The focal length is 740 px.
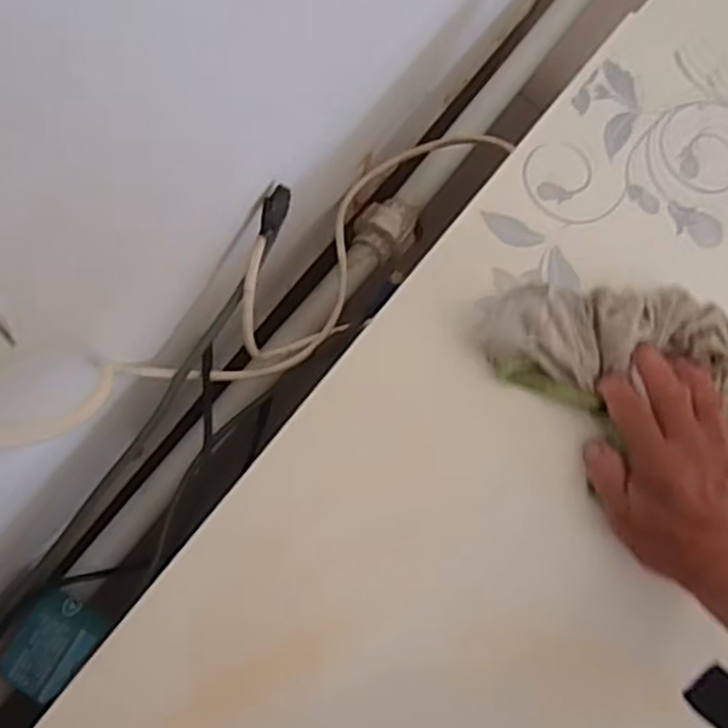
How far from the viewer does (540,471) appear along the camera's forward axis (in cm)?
57.5

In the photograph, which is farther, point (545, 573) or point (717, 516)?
point (545, 573)

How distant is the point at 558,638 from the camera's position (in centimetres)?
57.6

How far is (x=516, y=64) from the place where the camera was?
85.7 cm

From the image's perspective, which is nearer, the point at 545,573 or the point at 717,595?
the point at 717,595

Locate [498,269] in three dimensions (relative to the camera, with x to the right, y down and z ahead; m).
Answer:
(0.088, -0.061, 0.535)

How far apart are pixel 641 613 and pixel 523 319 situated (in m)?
0.240

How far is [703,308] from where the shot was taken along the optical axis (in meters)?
0.530

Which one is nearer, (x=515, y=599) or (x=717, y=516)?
(x=717, y=516)

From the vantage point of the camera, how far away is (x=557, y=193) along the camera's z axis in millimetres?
560

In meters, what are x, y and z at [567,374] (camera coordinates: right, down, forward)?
(0.129, 0.010, 0.507)

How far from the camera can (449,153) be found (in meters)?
0.803

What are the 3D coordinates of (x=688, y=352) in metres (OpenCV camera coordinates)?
(0.212, -0.004, 0.529)

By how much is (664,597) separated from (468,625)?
0.142 m

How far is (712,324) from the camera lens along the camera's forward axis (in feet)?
1.716

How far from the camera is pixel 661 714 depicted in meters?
0.546

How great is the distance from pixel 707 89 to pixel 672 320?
19.0 cm

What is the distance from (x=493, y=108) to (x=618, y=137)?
0.910 feet

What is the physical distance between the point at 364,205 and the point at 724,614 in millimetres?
506

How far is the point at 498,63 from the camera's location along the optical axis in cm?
85.2

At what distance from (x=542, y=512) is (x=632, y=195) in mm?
237
